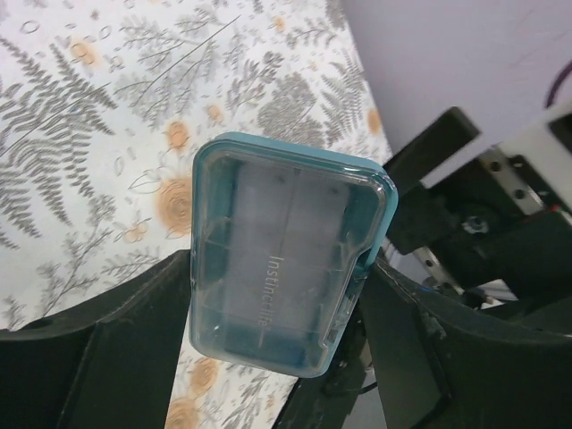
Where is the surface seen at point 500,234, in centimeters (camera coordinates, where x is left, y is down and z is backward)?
(-13.1, 1.0, -20.6)

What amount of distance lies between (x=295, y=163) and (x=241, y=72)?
25.4 centimetres

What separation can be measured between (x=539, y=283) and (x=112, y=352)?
0.226 m

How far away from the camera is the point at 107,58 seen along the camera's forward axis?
0.773 ft

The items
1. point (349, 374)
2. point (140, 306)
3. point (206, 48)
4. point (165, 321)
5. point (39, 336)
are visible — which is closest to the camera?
point (39, 336)

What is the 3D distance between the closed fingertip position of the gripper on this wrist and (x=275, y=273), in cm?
2.0

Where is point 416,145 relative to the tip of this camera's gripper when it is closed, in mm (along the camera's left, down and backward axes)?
(-79, -59, -49)

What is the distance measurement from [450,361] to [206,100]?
0.914 ft

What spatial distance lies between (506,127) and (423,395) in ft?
1.813

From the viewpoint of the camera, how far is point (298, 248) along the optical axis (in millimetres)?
124

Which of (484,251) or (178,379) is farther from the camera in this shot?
(178,379)

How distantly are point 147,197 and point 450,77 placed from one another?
1.521ft

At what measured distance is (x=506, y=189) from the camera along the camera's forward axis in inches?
7.76

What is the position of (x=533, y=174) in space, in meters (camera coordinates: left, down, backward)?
(-0.138, -0.023, -0.188)

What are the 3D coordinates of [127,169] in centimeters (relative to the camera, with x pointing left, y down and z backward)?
(10.6, -3.4, -24.5)

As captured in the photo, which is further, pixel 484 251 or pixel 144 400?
pixel 484 251

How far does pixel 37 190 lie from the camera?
204 millimetres

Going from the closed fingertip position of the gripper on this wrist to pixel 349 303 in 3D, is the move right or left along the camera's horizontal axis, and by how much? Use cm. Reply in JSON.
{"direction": "right", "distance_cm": 2.8}

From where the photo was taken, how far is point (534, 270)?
200 mm

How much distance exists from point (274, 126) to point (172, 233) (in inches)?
6.36

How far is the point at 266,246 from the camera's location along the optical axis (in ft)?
0.409

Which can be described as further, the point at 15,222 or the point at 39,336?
the point at 15,222

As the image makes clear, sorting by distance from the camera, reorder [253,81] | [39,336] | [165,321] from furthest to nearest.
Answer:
[253,81] → [165,321] → [39,336]

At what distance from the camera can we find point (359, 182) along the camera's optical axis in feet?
0.358

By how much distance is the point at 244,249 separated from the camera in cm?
12.6

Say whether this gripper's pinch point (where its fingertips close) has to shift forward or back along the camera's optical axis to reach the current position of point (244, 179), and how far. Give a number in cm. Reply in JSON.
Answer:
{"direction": "back", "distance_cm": 3.7}

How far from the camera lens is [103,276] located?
231mm
